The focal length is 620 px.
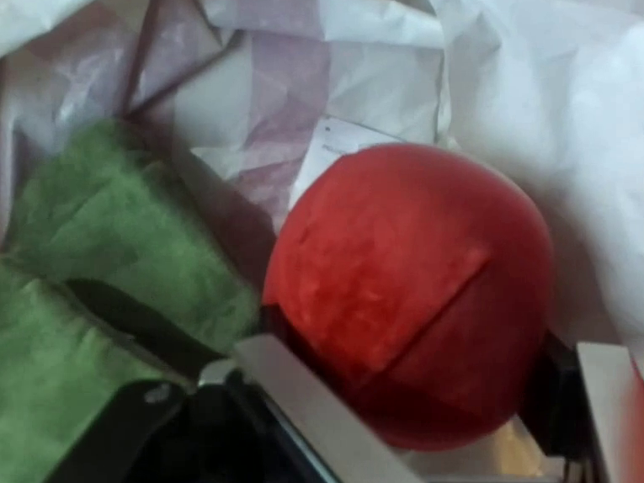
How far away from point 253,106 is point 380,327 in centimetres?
8.3

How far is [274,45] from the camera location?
17.1cm

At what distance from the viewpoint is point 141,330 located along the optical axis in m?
0.168

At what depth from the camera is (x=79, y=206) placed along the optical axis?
175 millimetres

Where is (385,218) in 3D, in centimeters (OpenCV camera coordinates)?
(1.3, -0.5, 13.0)

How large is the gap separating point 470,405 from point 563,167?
7.0 cm

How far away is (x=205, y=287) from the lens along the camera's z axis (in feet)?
0.577

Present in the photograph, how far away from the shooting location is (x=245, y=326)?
6.96 inches

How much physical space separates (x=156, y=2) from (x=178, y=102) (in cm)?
2.7

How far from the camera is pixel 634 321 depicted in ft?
0.532

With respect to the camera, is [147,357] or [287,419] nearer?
[287,419]

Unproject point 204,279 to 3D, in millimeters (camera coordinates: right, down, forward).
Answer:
(-34, 11, 176)

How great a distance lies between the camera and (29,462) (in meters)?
0.148

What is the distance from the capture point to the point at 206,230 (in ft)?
0.591

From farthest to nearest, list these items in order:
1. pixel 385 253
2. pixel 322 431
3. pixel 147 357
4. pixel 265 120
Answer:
1. pixel 265 120
2. pixel 147 357
3. pixel 385 253
4. pixel 322 431

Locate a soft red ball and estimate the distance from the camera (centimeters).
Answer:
(406, 244), 12.7 centimeters

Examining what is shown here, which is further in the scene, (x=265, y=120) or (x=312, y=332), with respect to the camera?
(x=265, y=120)

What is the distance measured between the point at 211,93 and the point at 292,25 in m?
0.030
